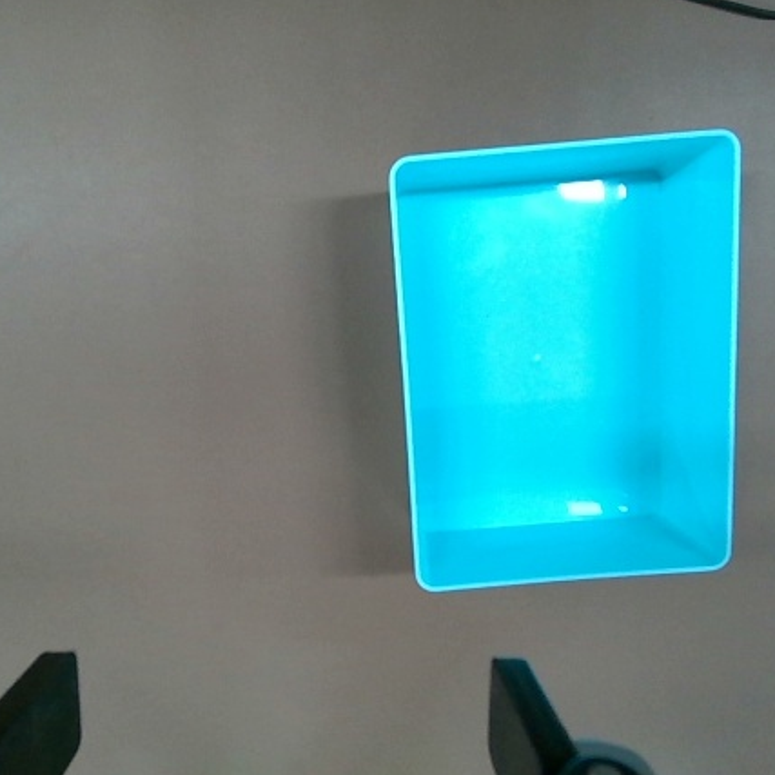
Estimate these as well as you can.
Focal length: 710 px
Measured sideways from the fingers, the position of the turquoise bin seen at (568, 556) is 19.7 cm right.
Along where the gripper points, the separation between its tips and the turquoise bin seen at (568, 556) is 37.6 cm.
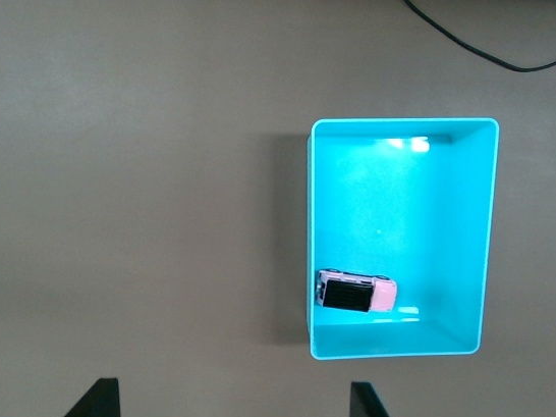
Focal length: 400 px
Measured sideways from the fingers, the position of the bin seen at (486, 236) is 29.3 cm right.
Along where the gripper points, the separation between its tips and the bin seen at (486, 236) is 33.2 cm.
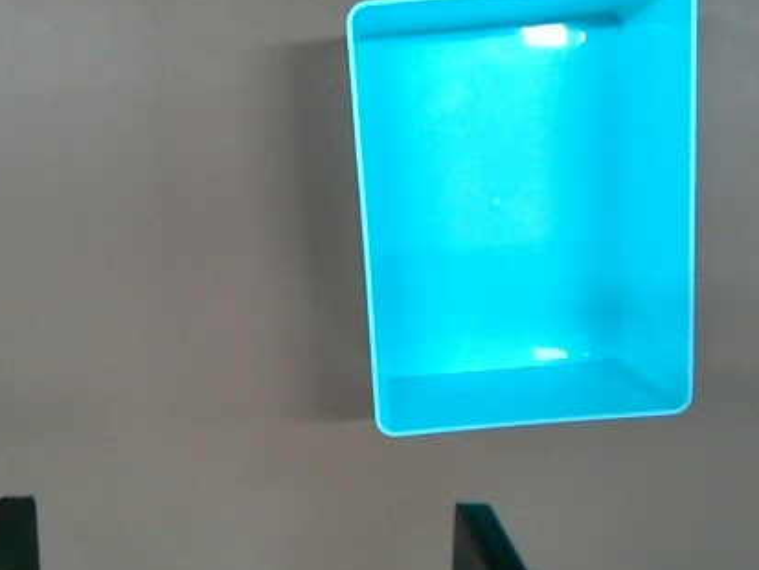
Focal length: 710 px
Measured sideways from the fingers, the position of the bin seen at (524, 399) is 19.2 cm right.
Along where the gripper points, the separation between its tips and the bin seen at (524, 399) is 38.3 cm.
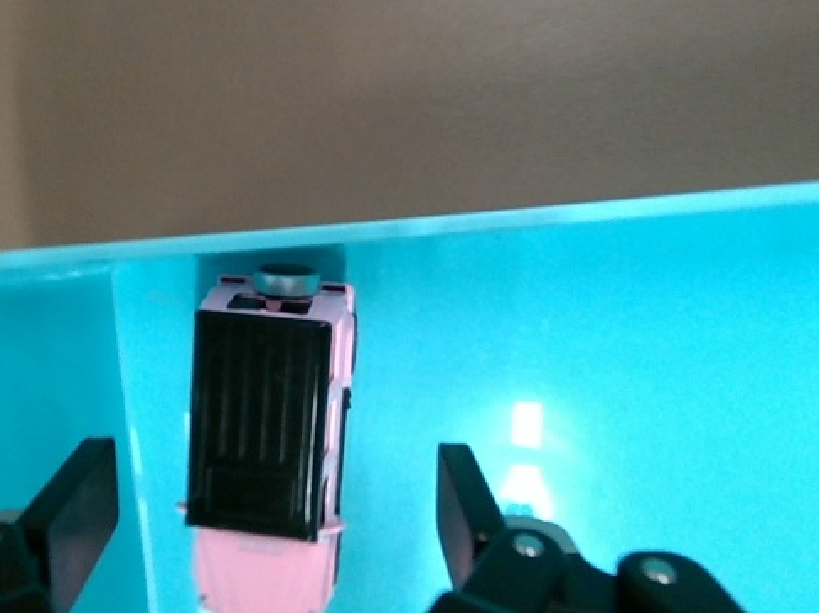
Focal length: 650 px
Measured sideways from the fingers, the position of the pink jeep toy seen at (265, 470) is 0.6 cm left.
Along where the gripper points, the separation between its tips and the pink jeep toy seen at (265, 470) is 2.5 cm.
